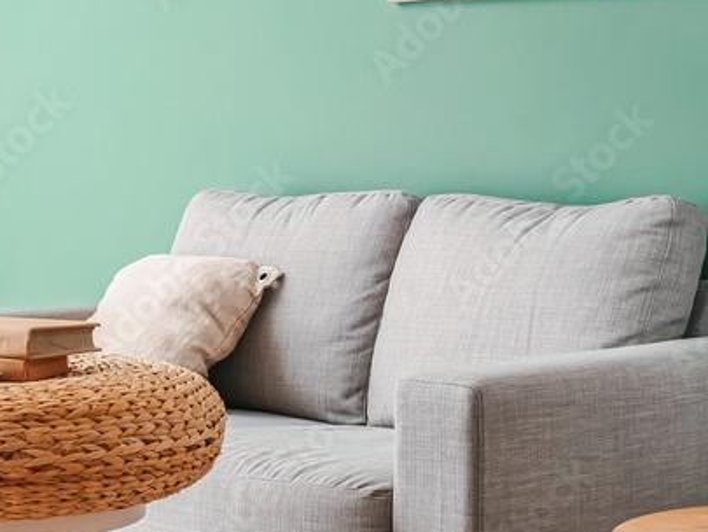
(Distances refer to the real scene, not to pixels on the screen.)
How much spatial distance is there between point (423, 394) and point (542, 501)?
25 cm

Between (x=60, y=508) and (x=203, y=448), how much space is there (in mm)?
203

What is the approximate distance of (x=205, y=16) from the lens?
4.04m

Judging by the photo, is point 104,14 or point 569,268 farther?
point 104,14

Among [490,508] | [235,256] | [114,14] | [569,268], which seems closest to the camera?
[490,508]

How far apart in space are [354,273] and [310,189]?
0.54 metres

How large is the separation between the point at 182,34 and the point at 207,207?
0.57 meters

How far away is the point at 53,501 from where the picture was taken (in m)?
1.80

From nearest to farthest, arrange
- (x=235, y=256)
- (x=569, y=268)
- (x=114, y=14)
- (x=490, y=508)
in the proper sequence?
(x=490, y=508), (x=569, y=268), (x=235, y=256), (x=114, y=14)

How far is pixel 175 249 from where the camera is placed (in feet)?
12.2

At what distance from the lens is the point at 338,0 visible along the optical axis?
12.3ft

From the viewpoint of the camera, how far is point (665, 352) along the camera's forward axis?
273 cm

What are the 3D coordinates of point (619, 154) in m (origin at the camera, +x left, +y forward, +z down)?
(-0.50, 3.25, -0.21)

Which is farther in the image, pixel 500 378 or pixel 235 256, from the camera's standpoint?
pixel 235 256

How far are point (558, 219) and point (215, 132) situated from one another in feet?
4.01

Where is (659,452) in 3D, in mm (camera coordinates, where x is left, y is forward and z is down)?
(-476, 2681, 290)

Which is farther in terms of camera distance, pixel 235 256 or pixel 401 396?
pixel 235 256

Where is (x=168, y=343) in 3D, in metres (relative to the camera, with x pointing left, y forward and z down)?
(0.36, 3.34, 0.15)

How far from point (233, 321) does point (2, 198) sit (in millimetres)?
1426

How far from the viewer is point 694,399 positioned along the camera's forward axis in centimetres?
274

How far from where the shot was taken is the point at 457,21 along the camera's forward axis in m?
3.50

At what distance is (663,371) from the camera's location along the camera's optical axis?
8.82 ft

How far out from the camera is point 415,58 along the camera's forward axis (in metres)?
3.59
